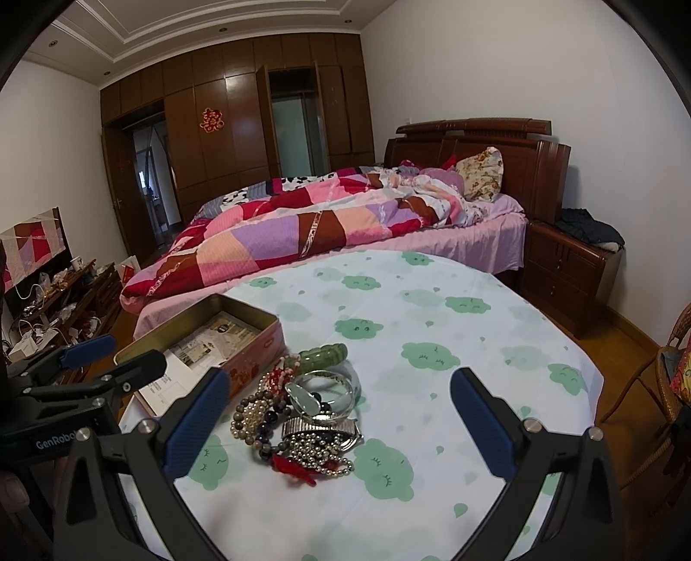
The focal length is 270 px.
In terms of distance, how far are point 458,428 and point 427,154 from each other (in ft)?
7.545

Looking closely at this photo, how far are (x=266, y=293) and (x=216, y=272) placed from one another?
0.505m

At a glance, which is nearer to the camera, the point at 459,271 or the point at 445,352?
the point at 445,352

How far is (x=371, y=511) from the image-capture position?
15.0cm

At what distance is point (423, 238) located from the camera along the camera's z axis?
1.049 metres

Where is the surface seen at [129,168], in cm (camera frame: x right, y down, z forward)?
(-296.4, -179.6, 257.5)

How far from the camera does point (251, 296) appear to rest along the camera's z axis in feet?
1.503

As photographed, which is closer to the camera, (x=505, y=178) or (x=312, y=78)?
(x=505, y=178)

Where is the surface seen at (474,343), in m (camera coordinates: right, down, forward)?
(0.170, 0.060, 0.293)

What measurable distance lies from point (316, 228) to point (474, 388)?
0.947m

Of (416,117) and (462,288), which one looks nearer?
(462,288)

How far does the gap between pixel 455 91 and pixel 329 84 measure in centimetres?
175.7

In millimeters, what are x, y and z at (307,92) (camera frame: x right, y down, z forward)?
(-418, -2854, 2907)

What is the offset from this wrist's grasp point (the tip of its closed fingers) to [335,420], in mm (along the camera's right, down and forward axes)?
(-3, 73, 82)

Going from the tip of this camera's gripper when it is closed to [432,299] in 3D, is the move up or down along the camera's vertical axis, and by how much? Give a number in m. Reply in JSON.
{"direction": "up", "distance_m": 0.029}

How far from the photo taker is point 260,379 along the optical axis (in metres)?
0.295

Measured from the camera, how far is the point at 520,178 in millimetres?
1167

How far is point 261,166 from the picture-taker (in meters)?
2.914

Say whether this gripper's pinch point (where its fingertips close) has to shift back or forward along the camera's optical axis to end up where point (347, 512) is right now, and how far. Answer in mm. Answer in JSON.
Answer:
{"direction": "forward", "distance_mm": 23}

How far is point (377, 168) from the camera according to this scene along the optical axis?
2336mm

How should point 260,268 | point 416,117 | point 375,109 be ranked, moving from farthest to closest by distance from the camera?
point 375,109 → point 416,117 → point 260,268

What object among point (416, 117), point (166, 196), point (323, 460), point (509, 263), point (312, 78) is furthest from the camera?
point (166, 196)

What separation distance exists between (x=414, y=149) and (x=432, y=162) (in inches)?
14.17

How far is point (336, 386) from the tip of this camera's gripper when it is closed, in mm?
162

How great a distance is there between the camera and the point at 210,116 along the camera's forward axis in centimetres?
236.3

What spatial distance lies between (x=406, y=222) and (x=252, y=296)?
83.7cm

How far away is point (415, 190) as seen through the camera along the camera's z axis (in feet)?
4.256
